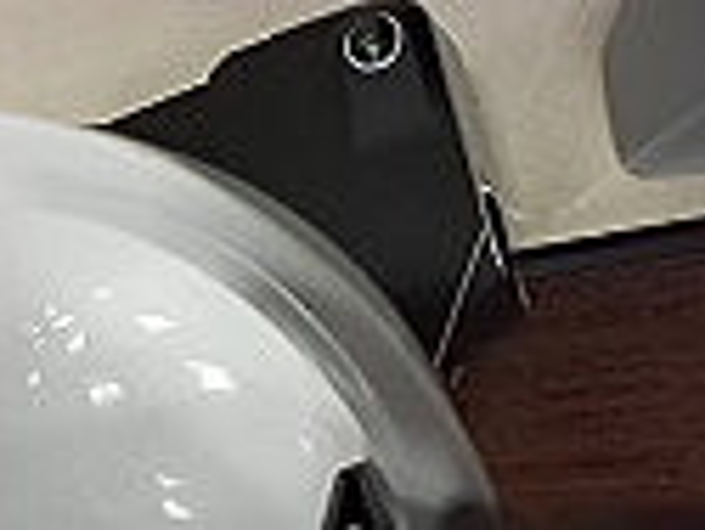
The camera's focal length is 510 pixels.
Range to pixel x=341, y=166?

46.3 centimeters

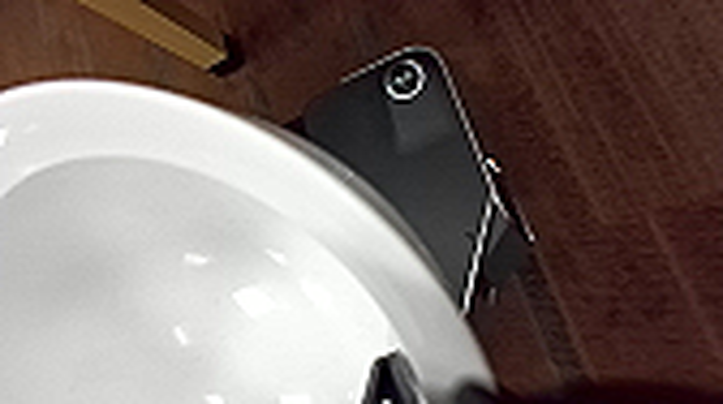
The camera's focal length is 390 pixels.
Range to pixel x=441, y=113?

54.0 centimeters

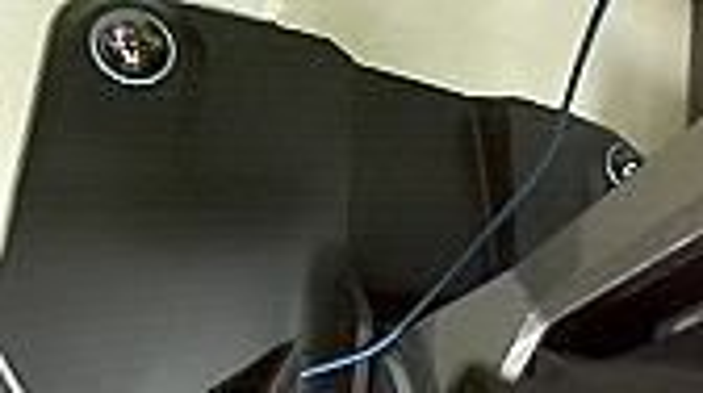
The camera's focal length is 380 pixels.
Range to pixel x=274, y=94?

31.2 centimeters

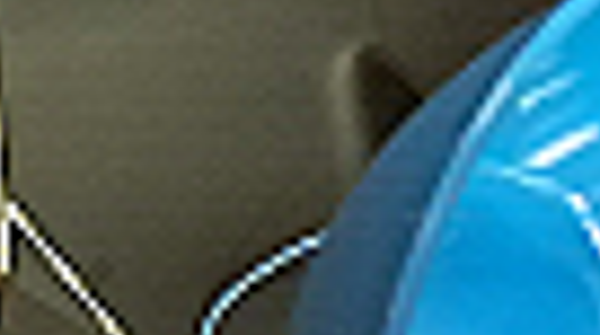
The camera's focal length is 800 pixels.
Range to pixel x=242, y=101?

44.5 centimeters

